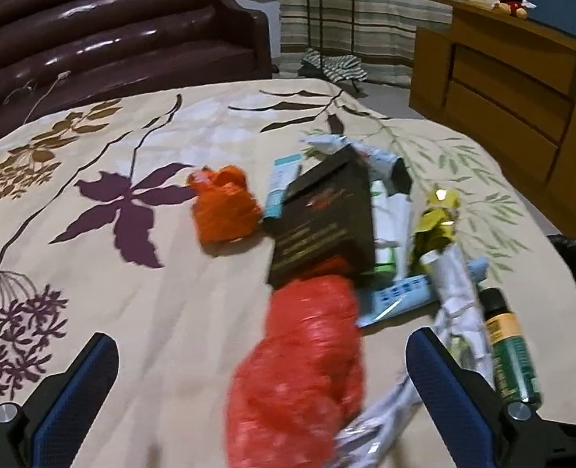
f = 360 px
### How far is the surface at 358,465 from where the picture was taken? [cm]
11.0 centimeters from the camera.

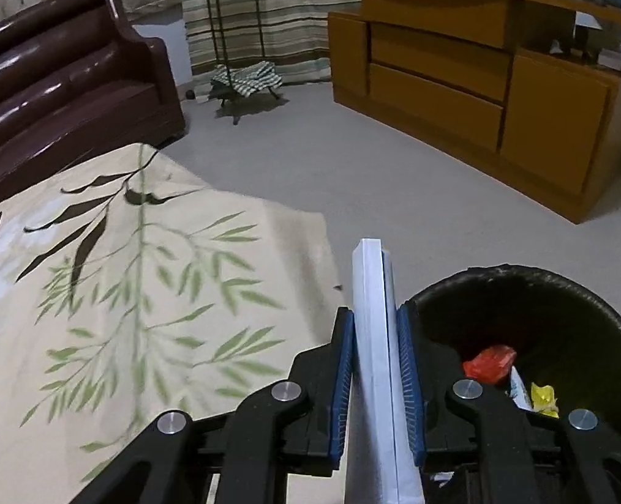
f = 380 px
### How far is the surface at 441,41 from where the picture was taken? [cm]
108.4 centimeters from the camera.

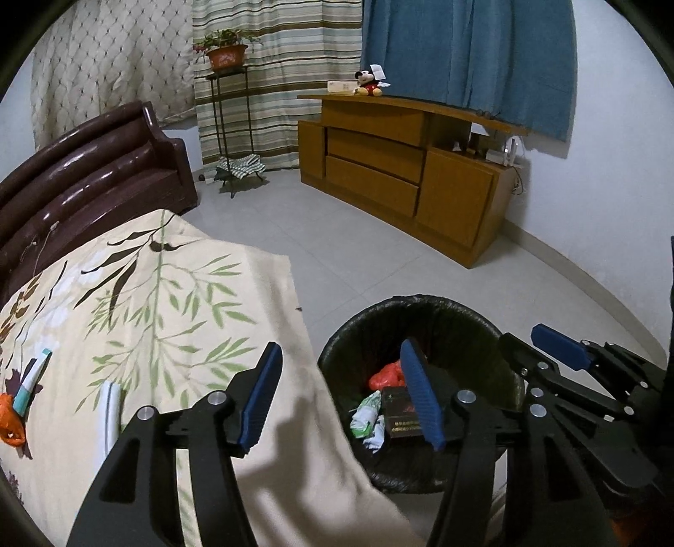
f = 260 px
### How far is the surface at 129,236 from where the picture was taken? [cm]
29.6 centimeters from the camera.

